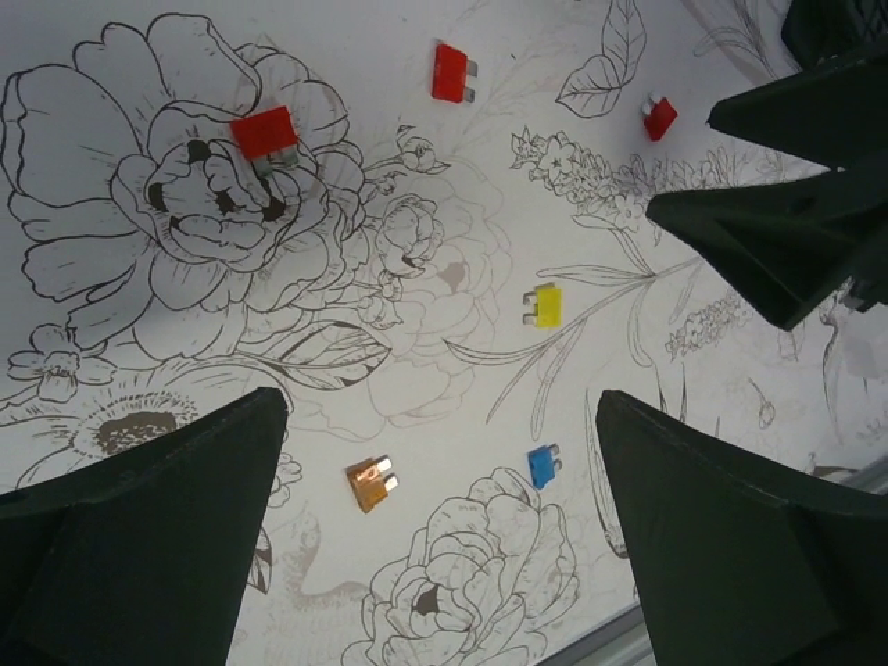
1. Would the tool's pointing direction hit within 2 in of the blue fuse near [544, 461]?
no
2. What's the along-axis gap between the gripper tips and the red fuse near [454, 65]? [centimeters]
Approximately 12.9 cm.
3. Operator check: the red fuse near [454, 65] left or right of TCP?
The red fuse near [454, 65]? right.
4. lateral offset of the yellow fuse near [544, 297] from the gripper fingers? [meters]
It comes to 0.053 m to the right.
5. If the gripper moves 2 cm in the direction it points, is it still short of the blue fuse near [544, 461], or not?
yes
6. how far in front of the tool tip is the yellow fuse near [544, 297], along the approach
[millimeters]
About 94 mm.
